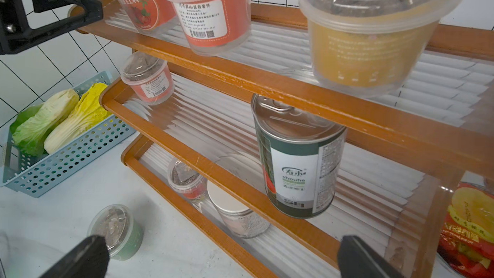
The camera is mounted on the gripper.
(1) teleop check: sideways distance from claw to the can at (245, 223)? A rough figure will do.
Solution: 1 inch right.
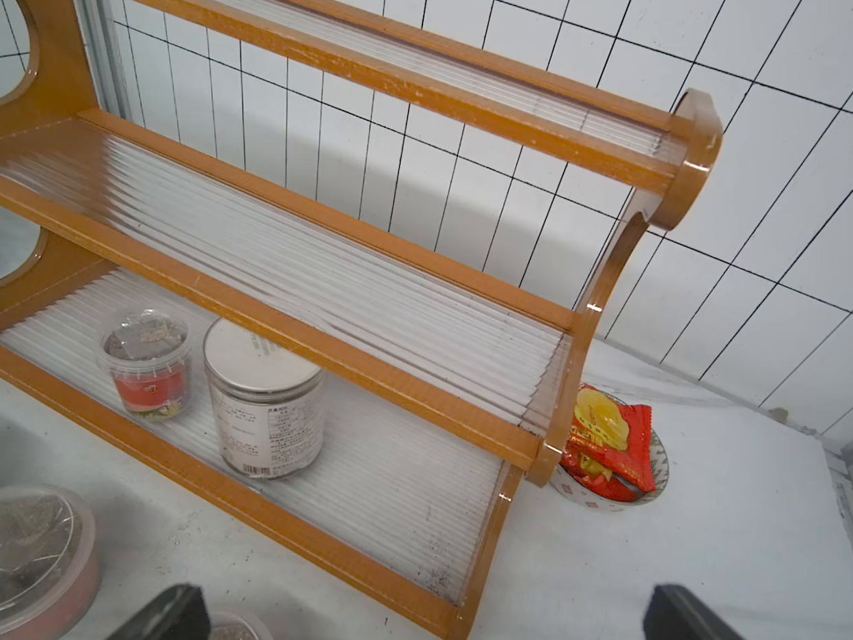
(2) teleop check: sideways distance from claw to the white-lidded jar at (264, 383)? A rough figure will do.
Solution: 4 inches left.
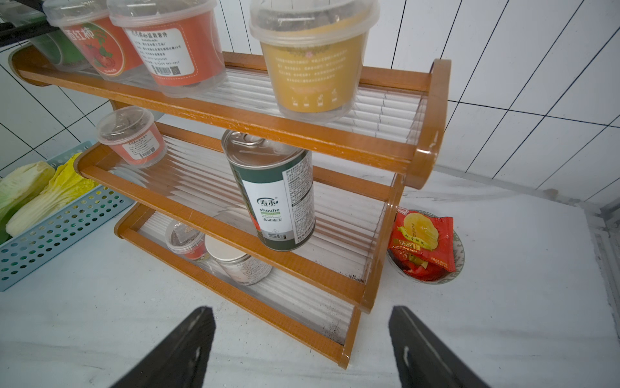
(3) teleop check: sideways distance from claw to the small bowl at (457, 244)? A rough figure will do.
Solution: 10 inches right.
